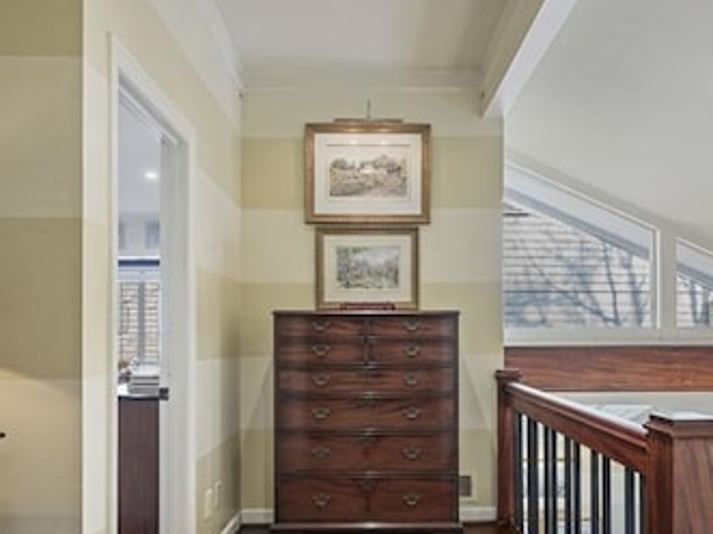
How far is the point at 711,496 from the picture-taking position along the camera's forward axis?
169 centimetres

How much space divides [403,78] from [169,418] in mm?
2454

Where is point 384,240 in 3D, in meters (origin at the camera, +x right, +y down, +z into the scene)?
(0.17, -0.15, 4.30)

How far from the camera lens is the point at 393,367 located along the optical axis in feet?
11.8

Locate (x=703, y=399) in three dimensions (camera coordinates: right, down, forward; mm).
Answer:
(3082, 1180, 6083)

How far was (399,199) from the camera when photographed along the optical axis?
429 centimetres

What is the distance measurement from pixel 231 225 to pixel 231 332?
61 centimetres

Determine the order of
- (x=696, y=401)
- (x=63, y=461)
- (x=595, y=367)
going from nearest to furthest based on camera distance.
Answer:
(x=63, y=461) → (x=595, y=367) → (x=696, y=401)

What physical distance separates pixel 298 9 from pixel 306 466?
2.27 meters

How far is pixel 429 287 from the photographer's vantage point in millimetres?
4255

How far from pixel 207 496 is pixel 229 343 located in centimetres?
92

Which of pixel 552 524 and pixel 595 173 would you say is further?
pixel 595 173

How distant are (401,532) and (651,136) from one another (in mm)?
2861

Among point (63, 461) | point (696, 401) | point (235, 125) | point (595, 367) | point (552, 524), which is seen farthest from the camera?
point (696, 401)

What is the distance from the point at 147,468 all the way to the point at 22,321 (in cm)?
145

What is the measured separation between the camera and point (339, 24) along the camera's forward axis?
12.2 feet

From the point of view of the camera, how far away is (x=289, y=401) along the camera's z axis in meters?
3.61

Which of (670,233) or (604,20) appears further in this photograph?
(670,233)

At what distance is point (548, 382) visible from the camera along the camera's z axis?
5.10 meters

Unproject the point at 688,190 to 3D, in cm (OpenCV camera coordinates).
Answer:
(229, -52, 486)

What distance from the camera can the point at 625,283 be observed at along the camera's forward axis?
543 cm

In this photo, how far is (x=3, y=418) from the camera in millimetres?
1961

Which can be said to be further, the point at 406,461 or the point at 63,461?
the point at 406,461
